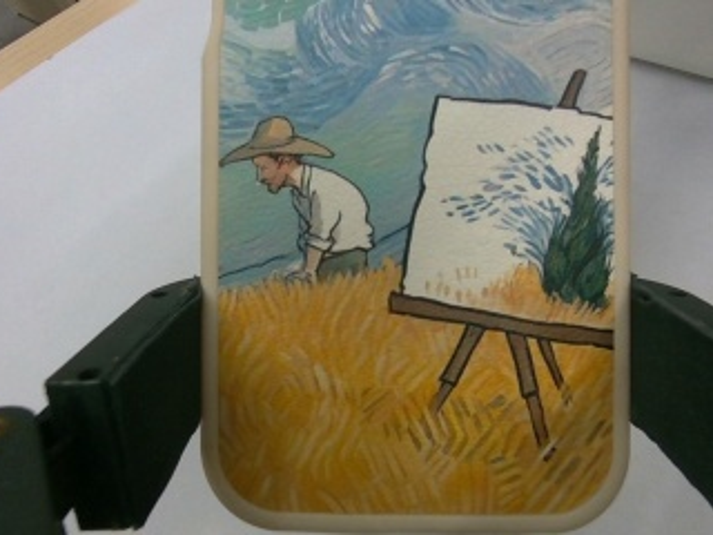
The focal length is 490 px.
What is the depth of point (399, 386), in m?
0.080
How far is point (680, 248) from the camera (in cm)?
20.2
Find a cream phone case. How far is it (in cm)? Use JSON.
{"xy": [417, 139], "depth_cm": 8.1}
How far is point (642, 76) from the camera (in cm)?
26.1
